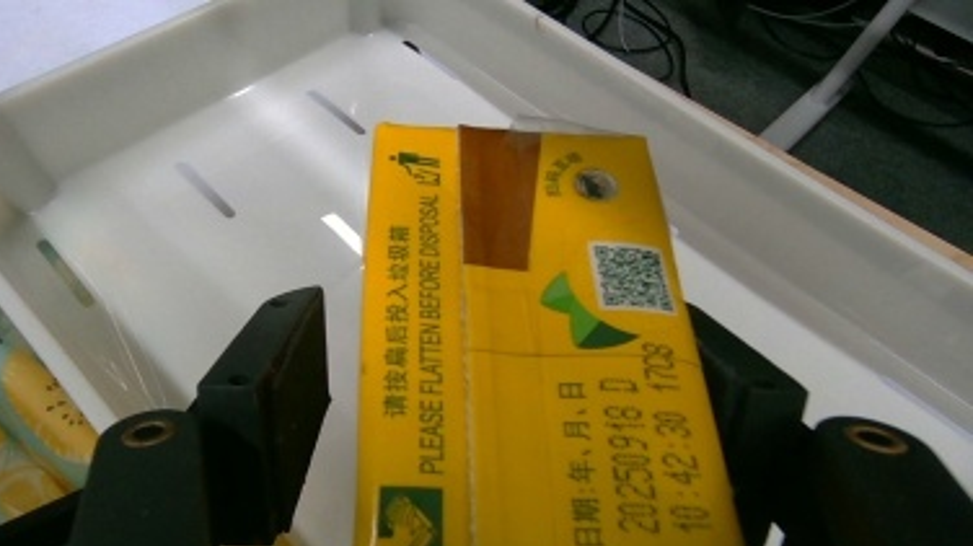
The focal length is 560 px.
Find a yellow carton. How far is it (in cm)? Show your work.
Pixel: (544, 503)
Edge pixels: (363, 371), (699, 371)
Apparent size = 699 - 363 = 336 px
True size ≈ 3.4 cm
Distance from the camera = focal length * true size / apparent size = 560 * 3.4 / 336 = 5.7 cm
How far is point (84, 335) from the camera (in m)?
0.169
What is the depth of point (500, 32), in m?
0.230
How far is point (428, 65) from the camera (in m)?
0.253
